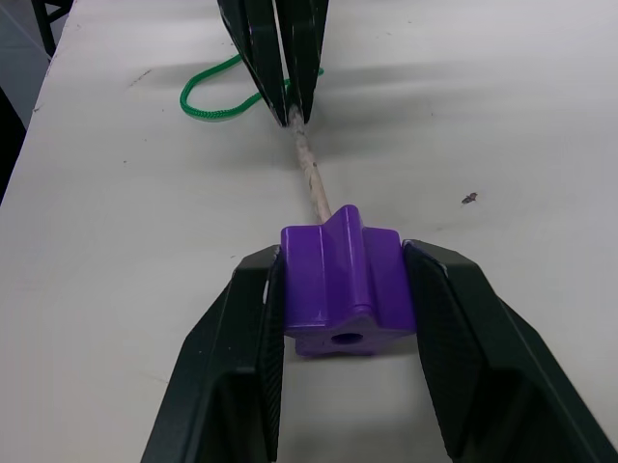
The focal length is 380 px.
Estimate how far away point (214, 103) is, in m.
0.157
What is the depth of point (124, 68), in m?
0.171
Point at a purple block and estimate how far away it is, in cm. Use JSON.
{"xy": [349, 298], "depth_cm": 7.9}
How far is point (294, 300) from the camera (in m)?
0.085
